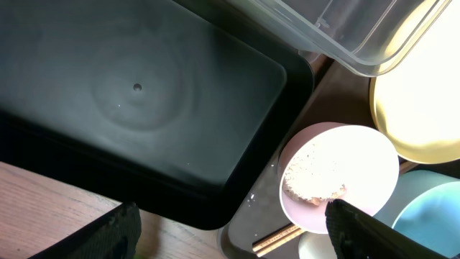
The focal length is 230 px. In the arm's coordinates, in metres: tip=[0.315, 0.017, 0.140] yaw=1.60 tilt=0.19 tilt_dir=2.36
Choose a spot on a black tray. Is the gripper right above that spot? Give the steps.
Black tray: pixel (155, 93)
Spot straight below the gripper: (211, 115)
Error right in the image ~ -0.052 m
Error up in the image ~ 0.024 m
Image right, in the arm's axes = (cos(yaw), sin(yaw)) = (cos(1.60), sin(1.60)) = (-0.029, 1.000)
Image up, in the arm's axes = (-sin(yaw), cos(yaw)) = (-1.000, -0.029)
Move = error right * image right + error up * image up = -0.052 * (-0.029, 1.000) + 0.024 * (-1.000, -0.029) = (-0.022, -0.053) m
Goal = tip + move = (0.315, 0.017) + (-0.022, -0.053) = (0.293, -0.036) m
Length of the move = sqrt((-0.022)**2 + (-0.053)**2) = 0.057 m
Lined up (within 0.02 m)? 0.057 >= 0.02, so no
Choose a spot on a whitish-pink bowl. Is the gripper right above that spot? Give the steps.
Whitish-pink bowl: pixel (361, 147)
Spot straight below the gripper: (211, 115)
Error right in the image ~ 0.155 m
Error up in the image ~ -0.031 m
Image right, in the arm's axes = (cos(yaw), sin(yaw)) = (cos(1.60), sin(1.60)) = (-0.029, 1.000)
Image up, in the arm's axes = (-sin(yaw), cos(yaw)) = (-1.000, -0.029)
Move = error right * image right + error up * image up = 0.155 * (-0.029, 1.000) + (-0.031) * (-1.000, -0.029) = (0.027, 0.156) m
Goal = tip + move = (0.315, 0.017) + (0.027, 0.156) = (0.342, 0.173) m
Length of the move = sqrt(0.027**2 + 0.156**2) = 0.158 m
Lined up (within 0.02 m)? 0.158 >= 0.02, so no
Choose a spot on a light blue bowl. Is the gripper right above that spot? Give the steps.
Light blue bowl: pixel (420, 211)
Spot straight below the gripper: (211, 115)
Error right in the image ~ 0.278 m
Error up in the image ~ -0.137 m
Image right, in the arm's axes = (cos(yaw), sin(yaw)) = (cos(1.60), sin(1.60)) = (-0.029, 1.000)
Image up, in the arm's axes = (-sin(yaw), cos(yaw)) = (-1.000, -0.029)
Move = error right * image right + error up * image up = 0.278 * (-0.029, 1.000) + (-0.137) * (-1.000, -0.029) = (0.129, 0.282) m
Goal = tip + move = (0.315, 0.017) + (0.129, 0.282) = (0.444, 0.299) m
Length of the move = sqrt(0.129**2 + 0.282**2) = 0.310 m
Lined up (within 0.02 m)? 0.310 >= 0.02, so no
